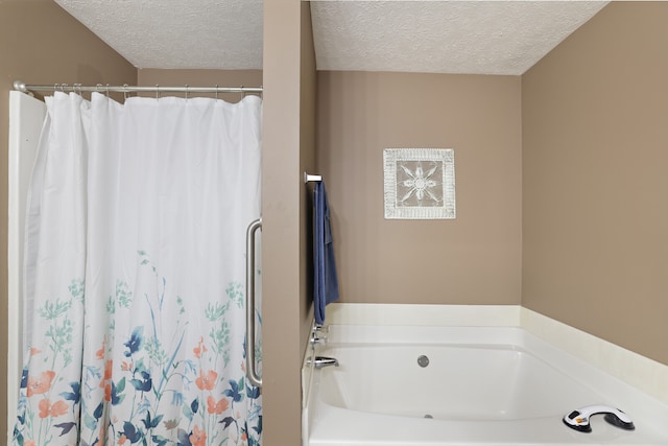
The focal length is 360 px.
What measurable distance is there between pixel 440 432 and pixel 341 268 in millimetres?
1160

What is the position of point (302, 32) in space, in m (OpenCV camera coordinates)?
(-0.12, -0.69, 1.29)

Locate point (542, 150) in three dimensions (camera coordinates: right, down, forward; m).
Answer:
(1.20, -0.41, 2.05)

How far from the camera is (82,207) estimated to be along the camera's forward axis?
1456 mm

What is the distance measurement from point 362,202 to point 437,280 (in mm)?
686

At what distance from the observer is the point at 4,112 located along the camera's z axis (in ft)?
4.58

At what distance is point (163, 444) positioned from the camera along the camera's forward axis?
146 centimetres

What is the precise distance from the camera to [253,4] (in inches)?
64.2

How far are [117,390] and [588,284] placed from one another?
2.12 meters

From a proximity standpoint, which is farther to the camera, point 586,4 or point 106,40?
point 106,40

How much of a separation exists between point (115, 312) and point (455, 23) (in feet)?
6.61

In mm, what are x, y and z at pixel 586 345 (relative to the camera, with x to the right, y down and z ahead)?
(1183, 573, 1676)

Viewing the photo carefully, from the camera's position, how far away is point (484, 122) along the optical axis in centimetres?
228

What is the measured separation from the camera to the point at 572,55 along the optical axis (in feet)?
5.86

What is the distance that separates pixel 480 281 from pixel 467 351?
0.44 metres

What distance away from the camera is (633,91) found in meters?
1.42

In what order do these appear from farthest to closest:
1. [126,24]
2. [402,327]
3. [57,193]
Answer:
1. [402,327]
2. [126,24]
3. [57,193]

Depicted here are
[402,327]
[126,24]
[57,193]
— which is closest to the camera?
[57,193]

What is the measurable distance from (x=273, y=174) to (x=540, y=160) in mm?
1652

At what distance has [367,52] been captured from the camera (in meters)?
2.02

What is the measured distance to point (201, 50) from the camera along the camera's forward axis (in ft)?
6.64

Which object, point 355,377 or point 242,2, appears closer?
point 242,2

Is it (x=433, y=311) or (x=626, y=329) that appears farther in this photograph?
(x=433, y=311)
